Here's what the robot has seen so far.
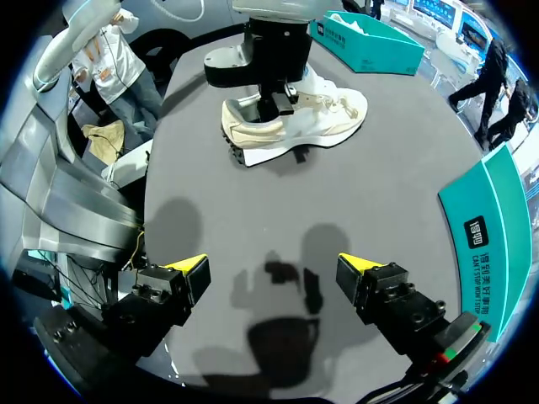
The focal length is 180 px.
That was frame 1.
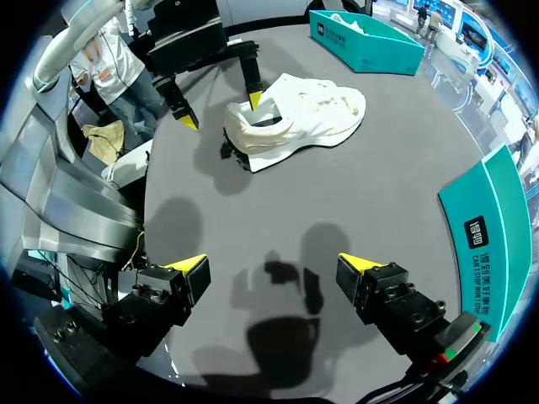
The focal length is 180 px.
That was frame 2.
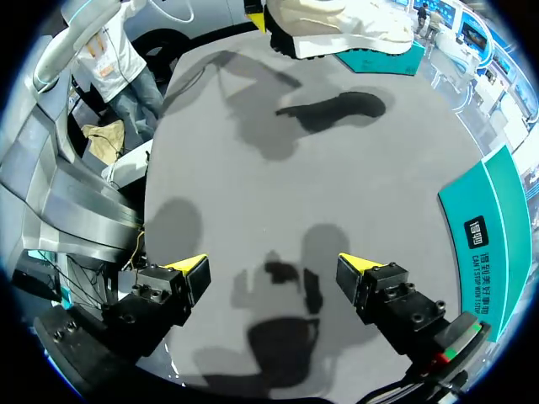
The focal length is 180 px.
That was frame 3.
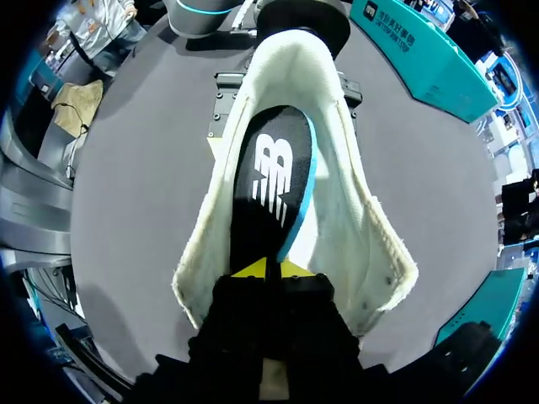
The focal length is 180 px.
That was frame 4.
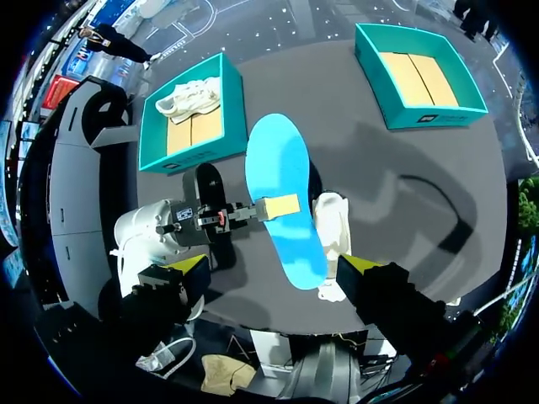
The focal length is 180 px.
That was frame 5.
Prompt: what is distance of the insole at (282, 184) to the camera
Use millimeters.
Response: 223 mm.

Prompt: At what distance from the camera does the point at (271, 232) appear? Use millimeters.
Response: 225 mm.

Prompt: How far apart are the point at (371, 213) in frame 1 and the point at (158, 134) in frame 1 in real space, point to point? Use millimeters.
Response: 544 mm.

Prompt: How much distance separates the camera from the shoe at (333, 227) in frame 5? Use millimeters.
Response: 367 mm.

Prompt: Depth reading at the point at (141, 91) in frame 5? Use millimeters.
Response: 2105 mm.

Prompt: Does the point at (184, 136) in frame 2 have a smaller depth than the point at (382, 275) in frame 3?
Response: No.

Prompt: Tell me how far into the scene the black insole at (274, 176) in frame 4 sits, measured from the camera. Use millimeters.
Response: 107 mm.

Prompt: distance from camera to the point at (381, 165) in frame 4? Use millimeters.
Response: 178 mm.

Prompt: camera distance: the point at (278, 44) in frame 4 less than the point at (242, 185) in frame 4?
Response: Yes.

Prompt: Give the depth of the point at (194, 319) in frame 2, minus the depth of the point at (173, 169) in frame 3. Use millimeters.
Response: -119 mm.

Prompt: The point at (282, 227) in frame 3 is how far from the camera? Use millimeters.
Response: 276 mm.

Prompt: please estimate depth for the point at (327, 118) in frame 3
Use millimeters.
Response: 345 mm.

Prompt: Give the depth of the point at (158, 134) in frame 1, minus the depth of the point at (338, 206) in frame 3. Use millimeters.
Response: 130 mm.

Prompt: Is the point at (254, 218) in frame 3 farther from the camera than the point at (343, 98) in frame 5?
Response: No.

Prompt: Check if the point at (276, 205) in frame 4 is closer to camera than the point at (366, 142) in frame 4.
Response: Yes.

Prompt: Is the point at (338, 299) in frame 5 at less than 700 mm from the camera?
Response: Yes.

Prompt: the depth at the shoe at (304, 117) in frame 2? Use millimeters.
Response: 254 mm.

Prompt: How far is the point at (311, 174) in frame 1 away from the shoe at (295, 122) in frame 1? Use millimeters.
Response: 94 mm.

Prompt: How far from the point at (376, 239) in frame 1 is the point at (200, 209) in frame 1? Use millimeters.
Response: 308 mm.

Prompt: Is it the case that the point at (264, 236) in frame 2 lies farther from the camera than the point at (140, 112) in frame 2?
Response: No.

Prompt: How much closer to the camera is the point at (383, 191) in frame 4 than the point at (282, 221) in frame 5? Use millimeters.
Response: 49 mm.

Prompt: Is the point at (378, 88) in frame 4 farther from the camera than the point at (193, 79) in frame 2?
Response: No.

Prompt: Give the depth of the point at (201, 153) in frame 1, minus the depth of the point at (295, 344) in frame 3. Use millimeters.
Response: 150 mm.

